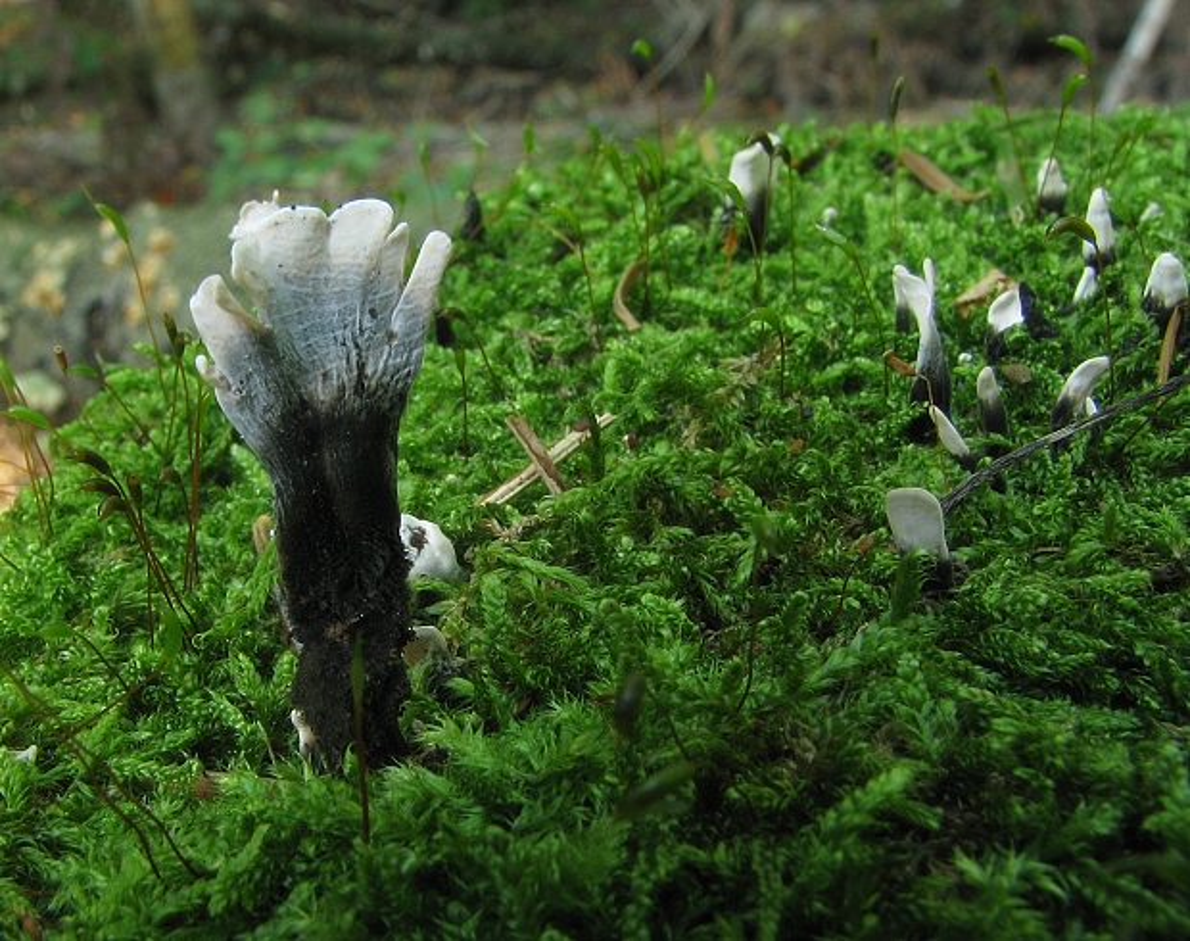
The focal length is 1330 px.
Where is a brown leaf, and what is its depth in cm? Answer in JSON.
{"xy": [935, 177], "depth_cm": 17.3}
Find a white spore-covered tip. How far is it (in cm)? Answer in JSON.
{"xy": [317, 313], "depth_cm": 10.3}
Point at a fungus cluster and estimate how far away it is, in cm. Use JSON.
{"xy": [333, 442], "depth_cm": 10.6}
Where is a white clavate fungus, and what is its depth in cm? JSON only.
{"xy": [926, 337], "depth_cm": 12.9}
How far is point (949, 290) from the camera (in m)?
0.15
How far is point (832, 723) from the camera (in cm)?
10.4
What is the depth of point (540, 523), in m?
0.13
